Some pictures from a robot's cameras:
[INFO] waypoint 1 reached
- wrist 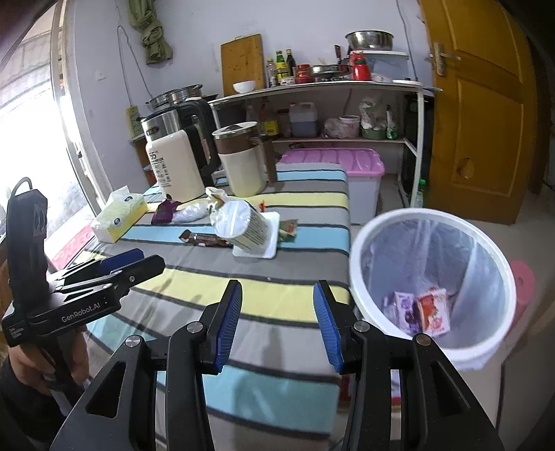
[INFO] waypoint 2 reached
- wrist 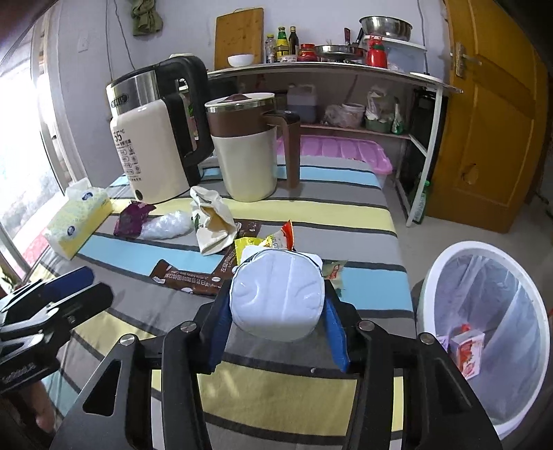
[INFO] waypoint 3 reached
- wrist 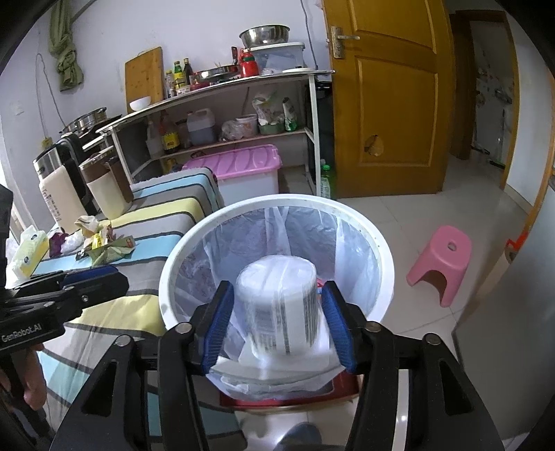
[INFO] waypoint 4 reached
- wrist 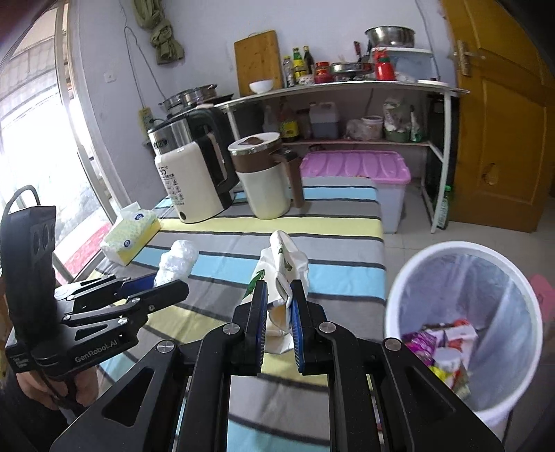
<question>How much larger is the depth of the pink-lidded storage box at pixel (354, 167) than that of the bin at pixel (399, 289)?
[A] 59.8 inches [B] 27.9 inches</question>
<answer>B</answer>
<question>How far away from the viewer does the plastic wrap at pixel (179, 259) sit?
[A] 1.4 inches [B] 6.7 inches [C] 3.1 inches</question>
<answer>B</answer>
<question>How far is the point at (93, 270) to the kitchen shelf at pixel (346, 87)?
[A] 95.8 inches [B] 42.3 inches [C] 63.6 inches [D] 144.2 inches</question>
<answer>B</answer>
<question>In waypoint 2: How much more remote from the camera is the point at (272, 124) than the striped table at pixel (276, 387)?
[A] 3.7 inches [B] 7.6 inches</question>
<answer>A</answer>
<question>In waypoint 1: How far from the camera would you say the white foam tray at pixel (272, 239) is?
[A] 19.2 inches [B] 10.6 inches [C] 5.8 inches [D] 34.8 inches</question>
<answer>B</answer>
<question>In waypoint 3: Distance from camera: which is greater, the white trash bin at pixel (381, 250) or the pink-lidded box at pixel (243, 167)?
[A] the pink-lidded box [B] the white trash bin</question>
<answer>A</answer>
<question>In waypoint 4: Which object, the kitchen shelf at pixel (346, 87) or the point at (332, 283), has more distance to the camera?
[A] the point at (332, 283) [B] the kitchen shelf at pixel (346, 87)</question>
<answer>B</answer>
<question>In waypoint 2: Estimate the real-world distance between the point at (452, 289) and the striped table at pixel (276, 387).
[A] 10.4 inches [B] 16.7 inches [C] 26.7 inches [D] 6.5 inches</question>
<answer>A</answer>
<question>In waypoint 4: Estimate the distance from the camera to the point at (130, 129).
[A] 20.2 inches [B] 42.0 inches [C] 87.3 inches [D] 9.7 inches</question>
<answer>B</answer>
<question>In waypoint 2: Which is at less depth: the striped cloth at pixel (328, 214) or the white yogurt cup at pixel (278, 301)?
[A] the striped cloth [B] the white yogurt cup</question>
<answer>B</answer>
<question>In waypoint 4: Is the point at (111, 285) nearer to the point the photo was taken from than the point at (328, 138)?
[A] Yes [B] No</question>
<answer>A</answer>
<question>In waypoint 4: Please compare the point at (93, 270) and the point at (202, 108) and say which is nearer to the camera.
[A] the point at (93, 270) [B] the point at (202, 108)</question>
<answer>B</answer>
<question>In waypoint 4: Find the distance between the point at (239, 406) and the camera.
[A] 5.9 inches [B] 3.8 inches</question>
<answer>A</answer>
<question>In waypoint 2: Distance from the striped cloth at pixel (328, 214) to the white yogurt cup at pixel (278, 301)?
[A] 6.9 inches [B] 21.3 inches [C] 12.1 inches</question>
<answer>A</answer>
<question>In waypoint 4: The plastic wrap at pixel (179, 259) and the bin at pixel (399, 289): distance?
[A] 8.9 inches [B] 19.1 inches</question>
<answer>A</answer>
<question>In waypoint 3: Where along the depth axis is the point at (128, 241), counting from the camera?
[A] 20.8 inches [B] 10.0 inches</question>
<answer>B</answer>
